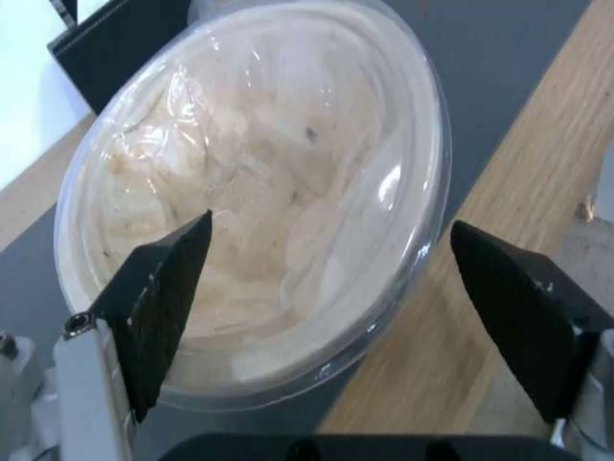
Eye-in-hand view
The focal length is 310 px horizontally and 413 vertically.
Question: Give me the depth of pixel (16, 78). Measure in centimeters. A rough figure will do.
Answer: 48

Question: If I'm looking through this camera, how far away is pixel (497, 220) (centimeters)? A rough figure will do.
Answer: 14

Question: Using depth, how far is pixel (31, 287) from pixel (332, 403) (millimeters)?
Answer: 289

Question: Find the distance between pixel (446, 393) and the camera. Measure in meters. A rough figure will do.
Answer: 0.12

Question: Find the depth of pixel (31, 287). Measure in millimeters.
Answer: 269

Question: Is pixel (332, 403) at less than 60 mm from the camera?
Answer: nope

